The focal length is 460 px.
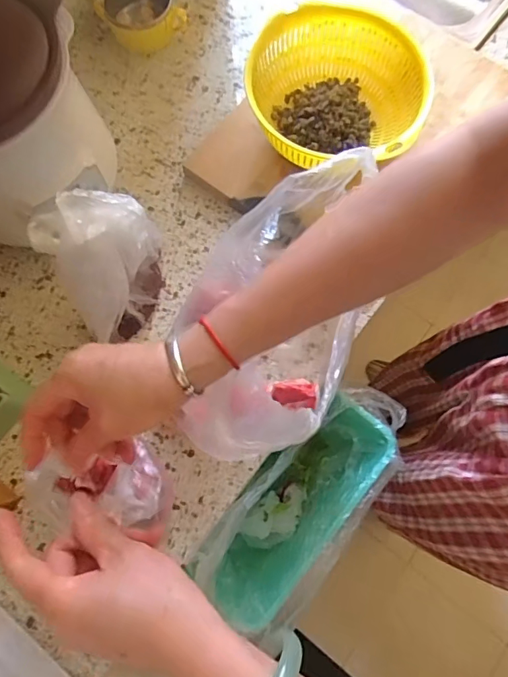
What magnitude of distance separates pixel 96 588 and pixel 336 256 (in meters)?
0.239

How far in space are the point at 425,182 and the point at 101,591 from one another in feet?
0.988

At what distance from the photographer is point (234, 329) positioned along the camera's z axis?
0.935 ft

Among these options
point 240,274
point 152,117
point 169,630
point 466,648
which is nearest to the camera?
point 169,630

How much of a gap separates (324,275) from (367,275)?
3.0 centimetres

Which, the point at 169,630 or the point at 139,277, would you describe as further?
the point at 139,277

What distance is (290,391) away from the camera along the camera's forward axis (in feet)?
1.596

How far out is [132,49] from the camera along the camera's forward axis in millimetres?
648

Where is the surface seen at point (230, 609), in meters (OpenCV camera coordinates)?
(-0.026, 0.308, 0.525)

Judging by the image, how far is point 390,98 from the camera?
57.9 centimetres

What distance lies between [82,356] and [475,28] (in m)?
0.750

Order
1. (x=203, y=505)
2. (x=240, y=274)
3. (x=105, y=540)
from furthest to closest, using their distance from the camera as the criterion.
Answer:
(x=203, y=505) > (x=240, y=274) > (x=105, y=540)

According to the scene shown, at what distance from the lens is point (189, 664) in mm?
251

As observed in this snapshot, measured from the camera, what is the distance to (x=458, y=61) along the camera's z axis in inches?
24.96

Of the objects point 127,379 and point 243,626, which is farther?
point 243,626

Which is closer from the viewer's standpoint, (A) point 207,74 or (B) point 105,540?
(B) point 105,540

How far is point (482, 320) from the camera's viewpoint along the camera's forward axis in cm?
58.1

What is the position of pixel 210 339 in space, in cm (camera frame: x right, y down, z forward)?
(-2.7, 0.0, 28.6)

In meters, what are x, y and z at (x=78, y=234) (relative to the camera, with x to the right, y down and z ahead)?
(-0.149, -0.088, 0.385)

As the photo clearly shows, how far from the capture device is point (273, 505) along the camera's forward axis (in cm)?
64.4

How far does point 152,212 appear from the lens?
598mm

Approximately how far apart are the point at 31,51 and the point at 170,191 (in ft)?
0.724

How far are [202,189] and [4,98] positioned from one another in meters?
0.248
